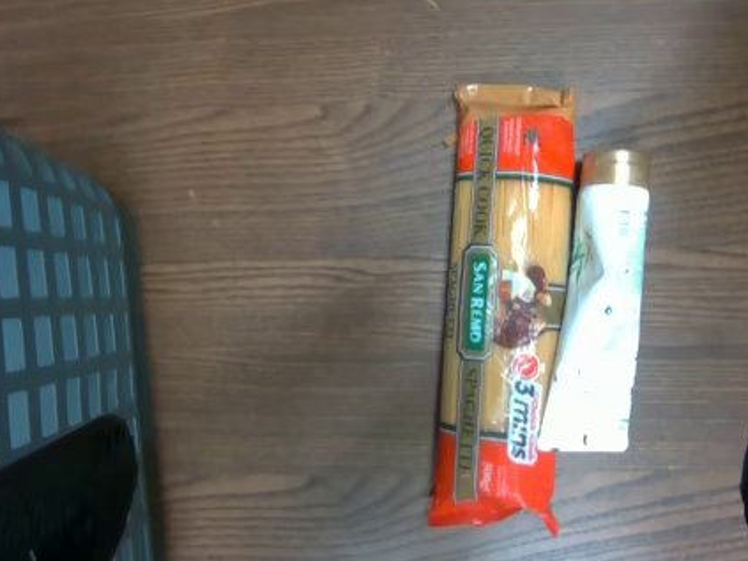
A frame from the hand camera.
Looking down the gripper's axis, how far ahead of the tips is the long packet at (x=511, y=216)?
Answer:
30 centimetres.
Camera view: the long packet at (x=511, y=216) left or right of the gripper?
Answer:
Right.
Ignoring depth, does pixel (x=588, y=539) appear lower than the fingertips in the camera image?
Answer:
Yes.
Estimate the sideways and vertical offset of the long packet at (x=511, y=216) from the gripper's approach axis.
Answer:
6 centimetres to the right, 9 centimetres down.
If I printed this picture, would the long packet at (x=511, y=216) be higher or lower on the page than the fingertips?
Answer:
Higher.
